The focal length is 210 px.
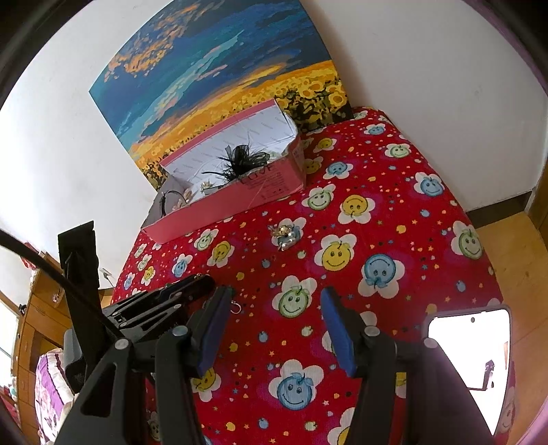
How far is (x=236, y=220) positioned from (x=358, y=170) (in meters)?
0.165

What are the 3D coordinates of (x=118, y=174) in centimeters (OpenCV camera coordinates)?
(-49.0, -19.7, 50.3)

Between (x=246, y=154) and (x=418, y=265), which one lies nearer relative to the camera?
(x=418, y=265)

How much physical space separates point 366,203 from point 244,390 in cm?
20.2

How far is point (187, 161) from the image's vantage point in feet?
1.261

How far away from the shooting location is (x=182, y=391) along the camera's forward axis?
45mm

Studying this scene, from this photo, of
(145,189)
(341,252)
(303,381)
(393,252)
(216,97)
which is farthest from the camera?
(145,189)

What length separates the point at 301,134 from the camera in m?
0.353

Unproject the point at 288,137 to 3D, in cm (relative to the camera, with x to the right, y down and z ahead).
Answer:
(2.5, -18.1, 35.1)

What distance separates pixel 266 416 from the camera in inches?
4.44

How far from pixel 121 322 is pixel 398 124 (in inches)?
21.55

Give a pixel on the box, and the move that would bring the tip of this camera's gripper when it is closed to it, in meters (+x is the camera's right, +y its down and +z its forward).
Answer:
[233, 202], offset (-0.054, -0.081, 0.132)

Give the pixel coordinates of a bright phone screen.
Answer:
[469, 356]

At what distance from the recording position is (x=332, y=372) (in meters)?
0.117

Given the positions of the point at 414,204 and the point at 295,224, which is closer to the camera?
the point at 414,204

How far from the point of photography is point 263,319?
0.169 m

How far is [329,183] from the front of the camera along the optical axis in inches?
9.14

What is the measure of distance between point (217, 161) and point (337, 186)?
0.269 meters

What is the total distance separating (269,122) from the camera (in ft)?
1.065
